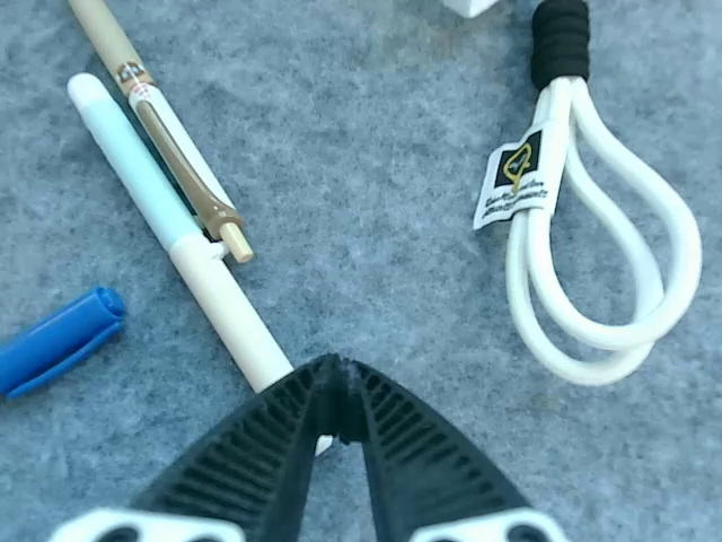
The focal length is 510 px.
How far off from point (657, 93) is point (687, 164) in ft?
0.084

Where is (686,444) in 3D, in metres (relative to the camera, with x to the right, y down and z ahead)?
(0.082, 0.046, 0.134)

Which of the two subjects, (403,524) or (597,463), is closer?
(403,524)

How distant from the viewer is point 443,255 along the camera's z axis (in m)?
0.150

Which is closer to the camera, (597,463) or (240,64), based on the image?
(597,463)

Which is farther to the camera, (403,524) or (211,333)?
(211,333)

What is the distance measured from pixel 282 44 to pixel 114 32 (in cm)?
5.3

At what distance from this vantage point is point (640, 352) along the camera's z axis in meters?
0.117

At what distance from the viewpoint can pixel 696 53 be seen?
0.544 ft

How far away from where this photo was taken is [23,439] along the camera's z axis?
0.464 feet

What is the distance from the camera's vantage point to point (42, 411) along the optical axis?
143mm

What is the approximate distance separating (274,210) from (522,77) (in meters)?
0.090

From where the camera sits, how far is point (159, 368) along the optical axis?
14.5 centimetres

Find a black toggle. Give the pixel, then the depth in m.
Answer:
(561, 38), 0.148 m

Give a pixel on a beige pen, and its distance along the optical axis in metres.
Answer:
(170,136), 0.150 metres

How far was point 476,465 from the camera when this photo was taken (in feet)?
0.295

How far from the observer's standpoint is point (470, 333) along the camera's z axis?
0.144 meters

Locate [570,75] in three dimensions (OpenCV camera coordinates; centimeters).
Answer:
(5.5, -5.6, 14.5)

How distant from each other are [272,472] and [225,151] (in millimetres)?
107
